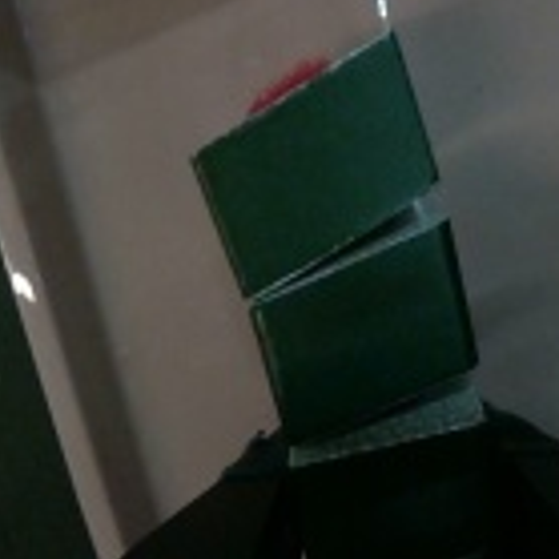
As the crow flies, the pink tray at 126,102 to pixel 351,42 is 5 cm.
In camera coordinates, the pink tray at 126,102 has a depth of 15 cm.
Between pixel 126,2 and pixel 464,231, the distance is 9 cm.
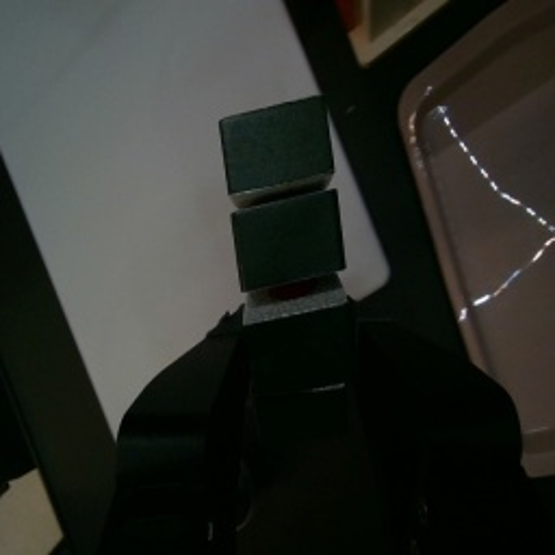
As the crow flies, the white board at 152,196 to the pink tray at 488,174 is 25 cm.
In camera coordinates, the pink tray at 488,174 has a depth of 23 cm.
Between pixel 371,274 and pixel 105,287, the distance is 23 cm.
